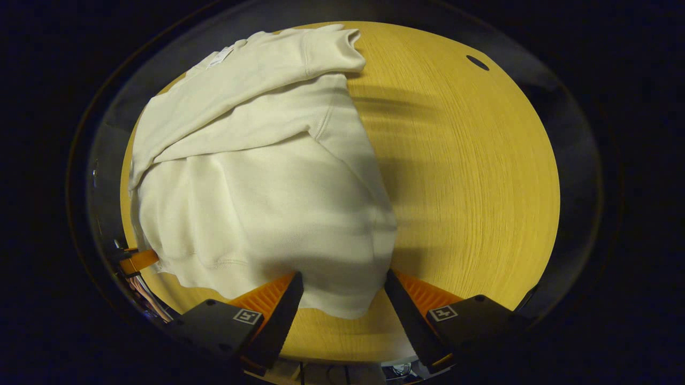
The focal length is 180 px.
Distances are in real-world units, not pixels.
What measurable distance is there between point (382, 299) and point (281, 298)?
10.0 centimetres

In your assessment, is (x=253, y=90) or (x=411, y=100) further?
(x=411, y=100)

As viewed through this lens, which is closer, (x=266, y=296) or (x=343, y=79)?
(x=266, y=296)

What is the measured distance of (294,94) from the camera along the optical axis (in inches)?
5.23

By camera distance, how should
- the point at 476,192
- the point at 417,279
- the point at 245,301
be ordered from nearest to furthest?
the point at 245,301
the point at 417,279
the point at 476,192

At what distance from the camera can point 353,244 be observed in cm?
12.9

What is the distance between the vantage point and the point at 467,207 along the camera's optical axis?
0.450ft

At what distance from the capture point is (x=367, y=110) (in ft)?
0.481

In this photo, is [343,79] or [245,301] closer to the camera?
[245,301]

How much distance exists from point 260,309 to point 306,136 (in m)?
0.150

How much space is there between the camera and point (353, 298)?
130 millimetres

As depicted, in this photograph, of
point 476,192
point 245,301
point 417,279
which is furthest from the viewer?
point 476,192

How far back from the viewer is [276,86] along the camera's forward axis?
12.6 cm

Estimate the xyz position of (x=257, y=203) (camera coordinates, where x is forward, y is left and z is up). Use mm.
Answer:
(127, 70, -6)

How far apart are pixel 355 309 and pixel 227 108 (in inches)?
10.25

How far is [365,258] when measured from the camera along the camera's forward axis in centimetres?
12.9

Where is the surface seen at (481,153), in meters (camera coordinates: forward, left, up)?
(0.138, -0.154, 0.056)

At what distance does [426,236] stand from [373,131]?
11.9 cm

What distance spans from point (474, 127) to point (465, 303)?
20.1 centimetres

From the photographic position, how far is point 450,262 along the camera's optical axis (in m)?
0.137

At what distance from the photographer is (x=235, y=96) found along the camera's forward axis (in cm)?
12.1

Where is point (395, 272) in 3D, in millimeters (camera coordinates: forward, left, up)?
(130, -45, -74)

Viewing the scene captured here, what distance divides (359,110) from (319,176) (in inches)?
3.40
